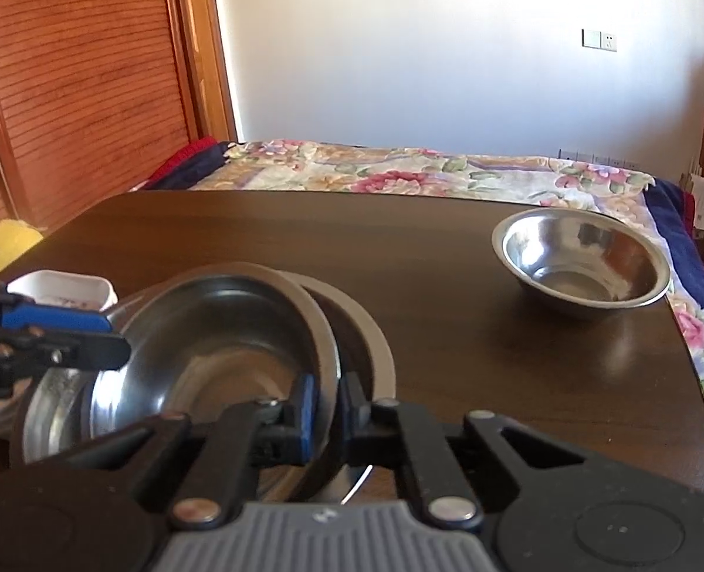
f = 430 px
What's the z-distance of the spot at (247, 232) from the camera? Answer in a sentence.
From where the picture was taken, the spot at (247, 232) is about 40.1 cm away.
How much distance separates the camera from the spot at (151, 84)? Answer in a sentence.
The spot at (151, 84) appears at a camera distance of 109.2 cm.
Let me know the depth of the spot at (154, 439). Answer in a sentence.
Relative to the camera, the spot at (154, 439) sits at a depth of 7.7 cm.
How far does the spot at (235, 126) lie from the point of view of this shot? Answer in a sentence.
From the viewpoint of this photo, the spot at (235, 126) is 227.3 cm away.
